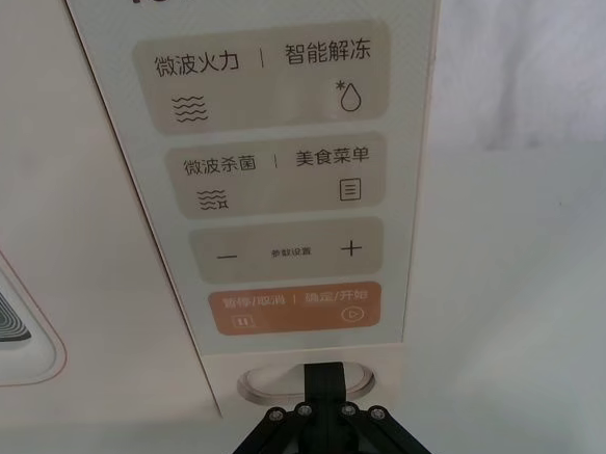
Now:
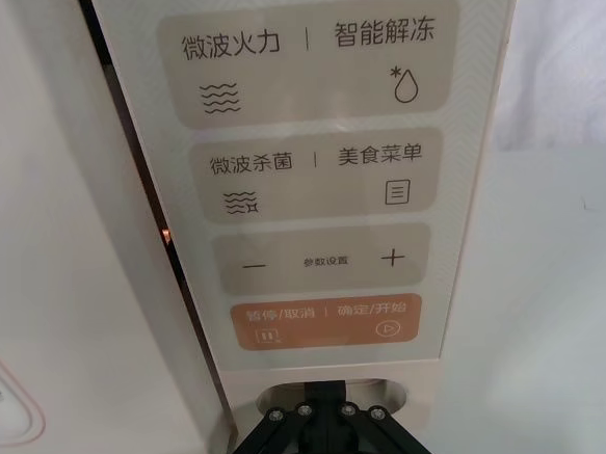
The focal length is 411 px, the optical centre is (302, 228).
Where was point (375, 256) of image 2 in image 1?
[335, 247]
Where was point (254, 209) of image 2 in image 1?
[224, 205]
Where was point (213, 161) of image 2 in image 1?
[186, 163]
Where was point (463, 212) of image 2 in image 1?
[410, 207]
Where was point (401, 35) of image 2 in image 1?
[342, 54]
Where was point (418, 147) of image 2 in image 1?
[365, 149]
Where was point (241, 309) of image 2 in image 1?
[218, 296]
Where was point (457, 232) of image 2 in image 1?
[407, 224]
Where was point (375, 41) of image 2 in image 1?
[321, 59]
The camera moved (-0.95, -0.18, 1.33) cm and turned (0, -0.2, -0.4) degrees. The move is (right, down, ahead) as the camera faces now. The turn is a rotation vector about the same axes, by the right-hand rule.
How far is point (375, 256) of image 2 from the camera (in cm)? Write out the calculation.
Match in image 1: (335, 247)
Lens distortion: small
With the camera's turn undone = (335, 247) rotated by (0, 0.2, 0.4) degrees = (336, 247)
Disparity in x = 336 - 375 = -39 px
Pixels from centre = 336 - 302 = 34 px
Depth = (focal length * move right - pixels from centre * move ahead) / disparity = (411 * (-0.95) - 34 * 1.33) / (-39) = (-390.45 - 45.22) / (-39) = -435.67 / (-39) = 11.2 cm
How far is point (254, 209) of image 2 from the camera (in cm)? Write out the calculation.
Match in image 1: (224, 205)
Lens distortion: small
With the camera's turn undone = (224, 205) rotated by (0, 0.2, 0.4) degrees = (226, 204)
Disparity in x = 226 - 254 = -28 px
Pixels from centre = 226 - 302 = -76 px
Depth = (focal length * move right - pixels from centre * move ahead) / disparity = (411 * (-0.95) - (-76) * 1.33) / (-28) = (-390.45 - (-101.08)) / (-28) = -289.37 / (-28) = 10.3 cm
